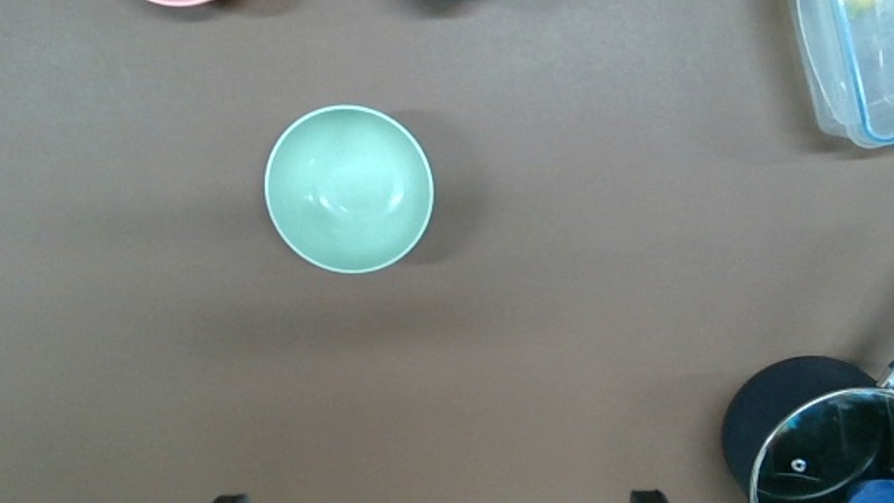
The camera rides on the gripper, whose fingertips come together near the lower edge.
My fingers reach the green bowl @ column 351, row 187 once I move 10 centimeters to the left, 8 centimeters up and 40 centimeters forward.
